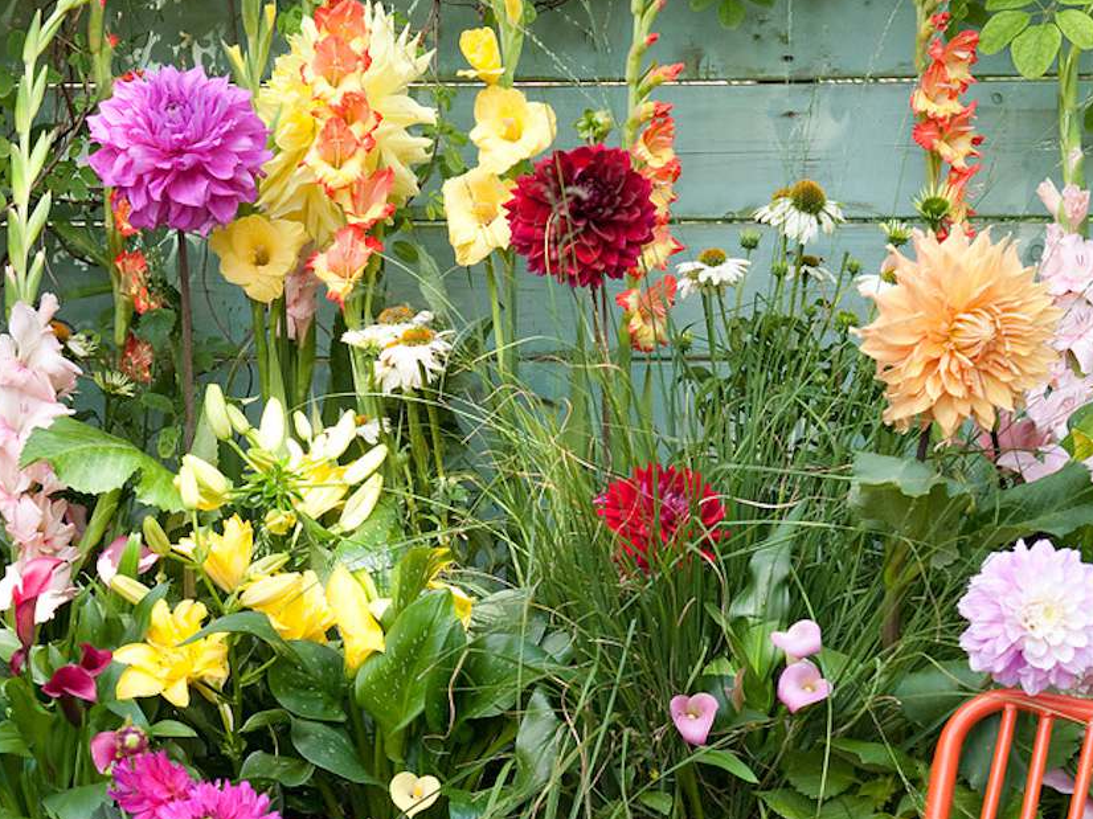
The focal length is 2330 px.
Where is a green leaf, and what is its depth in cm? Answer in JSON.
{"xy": [101, 463], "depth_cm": 230.4}
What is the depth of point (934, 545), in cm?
205.4
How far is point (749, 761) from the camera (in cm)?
217.1
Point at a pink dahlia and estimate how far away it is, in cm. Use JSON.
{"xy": [177, 147], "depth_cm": 228.0}
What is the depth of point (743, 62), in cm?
295.4
